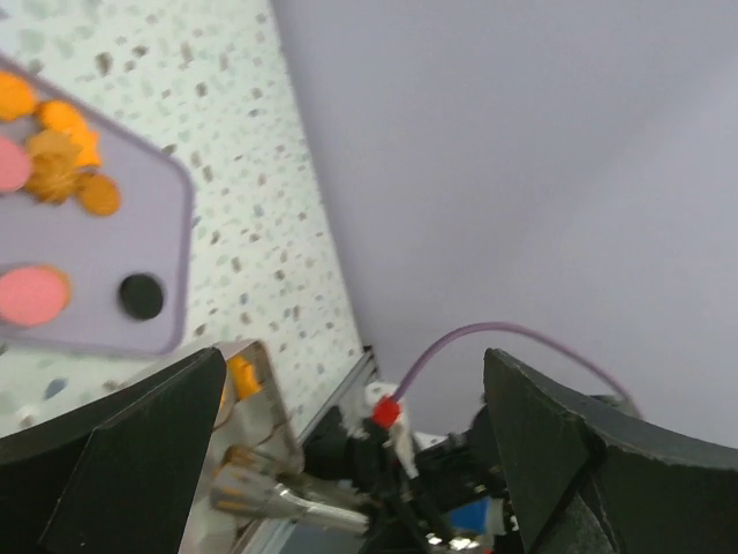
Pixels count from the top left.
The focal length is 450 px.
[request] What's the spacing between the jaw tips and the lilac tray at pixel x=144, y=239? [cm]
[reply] It's 38.8 cm.
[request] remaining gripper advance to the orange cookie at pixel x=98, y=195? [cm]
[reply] Around 25.0 cm forward.
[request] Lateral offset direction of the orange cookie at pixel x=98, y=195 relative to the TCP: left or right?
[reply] I'd say left.
